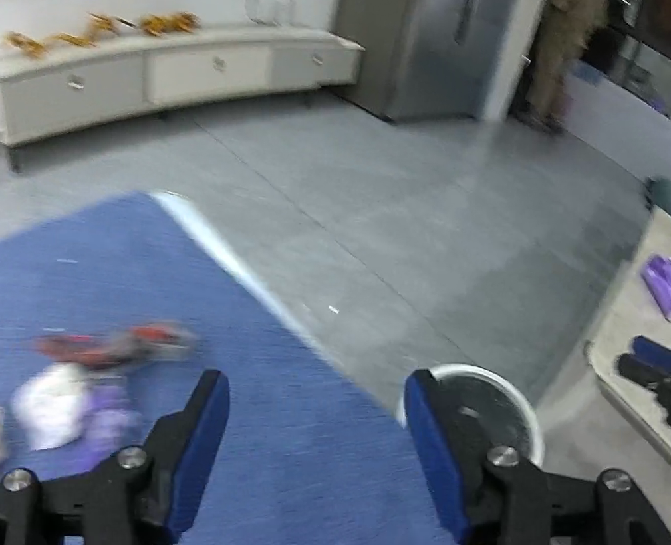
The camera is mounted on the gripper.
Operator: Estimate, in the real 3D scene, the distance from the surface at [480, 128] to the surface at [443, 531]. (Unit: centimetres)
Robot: The distance is about 273.6 centimetres.
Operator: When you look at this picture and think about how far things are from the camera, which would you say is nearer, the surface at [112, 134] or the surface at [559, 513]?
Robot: Closer: the surface at [559, 513]
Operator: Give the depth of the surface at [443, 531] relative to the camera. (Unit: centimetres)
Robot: It's about 25.5 centimetres away.
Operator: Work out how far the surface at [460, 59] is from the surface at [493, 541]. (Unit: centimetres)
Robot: Around 258.5 centimetres, point to point.
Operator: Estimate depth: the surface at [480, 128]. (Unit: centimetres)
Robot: Approximately 255.1 centimetres.
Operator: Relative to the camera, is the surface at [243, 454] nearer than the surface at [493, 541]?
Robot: No.
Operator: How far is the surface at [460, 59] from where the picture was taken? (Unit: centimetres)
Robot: It's about 215.2 centimetres away.
